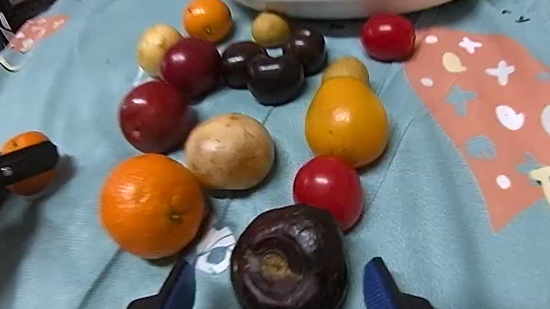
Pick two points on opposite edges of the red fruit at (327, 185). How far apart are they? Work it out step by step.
True size ~ 2.8 cm
Endpoints: (299, 169), (362, 206)
Apparent size = sqrt((362 - 299)**2 + (206 - 169)**2) = 73 px
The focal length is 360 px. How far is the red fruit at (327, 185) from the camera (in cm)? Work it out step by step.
Distance = focal length * true size / apparent size = 360 * 2.8 / 73 = 13.8 cm
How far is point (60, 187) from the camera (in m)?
0.202
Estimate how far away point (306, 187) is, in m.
0.136
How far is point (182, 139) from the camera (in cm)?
19.4
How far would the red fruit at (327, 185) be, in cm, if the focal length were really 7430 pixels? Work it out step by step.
Distance = focal length * true size / apparent size = 7430 * 2.8 / 73 = 285.0 cm
